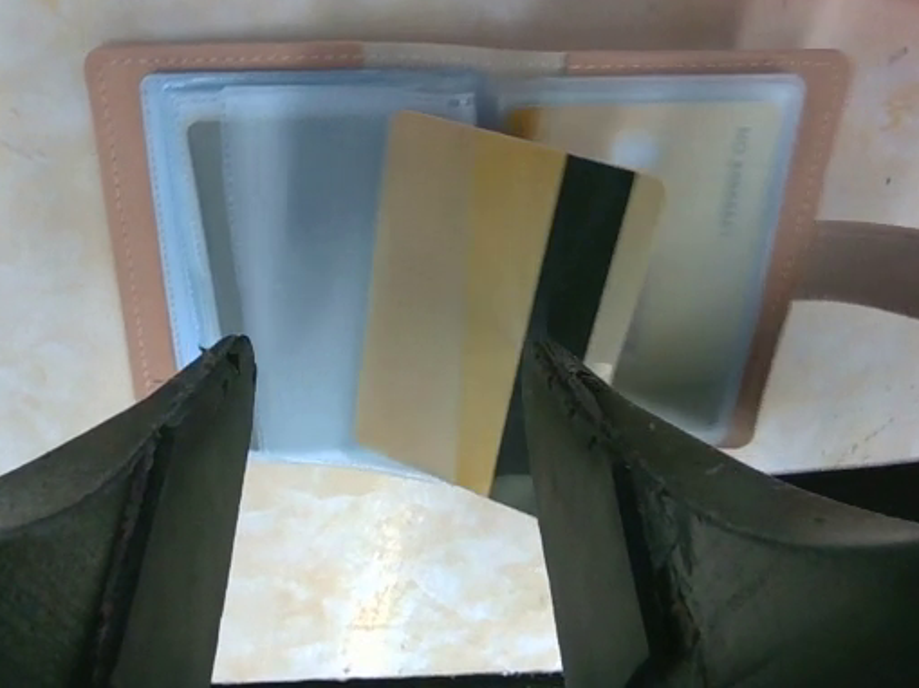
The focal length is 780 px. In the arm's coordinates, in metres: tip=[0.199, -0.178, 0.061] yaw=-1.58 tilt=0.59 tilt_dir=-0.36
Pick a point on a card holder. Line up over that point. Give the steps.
Card holder: at (116, 201)
Where the gripper would land: (366, 317)
Gap right in the picture ~ -0.052 m
Gap up in the picture ~ 0.021 m
Picture right, in the arm's axes = (cos(yaw), sin(yaw)) = (cos(-1.58), sin(-1.58)) = (-0.009, -1.000)
Picture up, in the arm's axes = (-sin(yaw), cos(yaw)) = (1.000, -0.009)
Move = gap right * picture right + gap up * picture up = -0.052 * (-0.009, -1.000) + 0.021 * (1.000, -0.009) = (0.021, 0.052) m
Target = tip + move = (0.199, -0.178) + (0.021, 0.052) = (0.220, -0.126) m
Distance to move = sqrt(0.021**2 + 0.052**2) = 0.056 m
Lined up before moving (within 0.02 m)? 0.056 >= 0.02, so no
